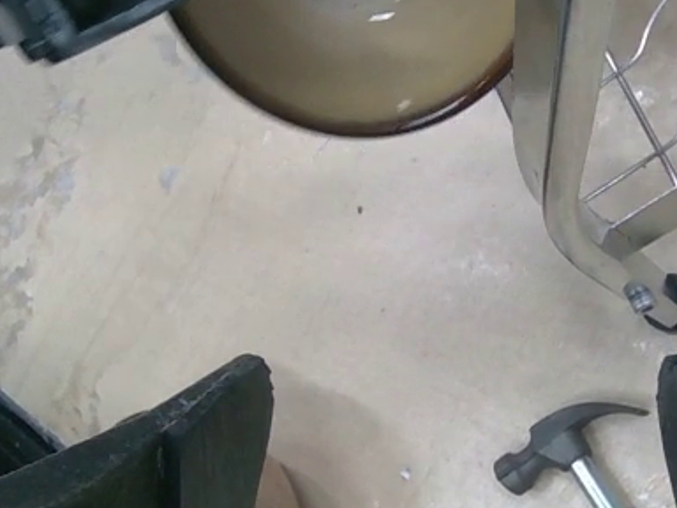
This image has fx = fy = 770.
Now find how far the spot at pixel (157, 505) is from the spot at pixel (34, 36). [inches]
Straight line: 4.8 inches.
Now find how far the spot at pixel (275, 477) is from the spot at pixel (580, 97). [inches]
Straight line: 10.6 inches.
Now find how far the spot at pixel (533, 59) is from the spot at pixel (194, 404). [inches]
Straight line: 3.3 inches.
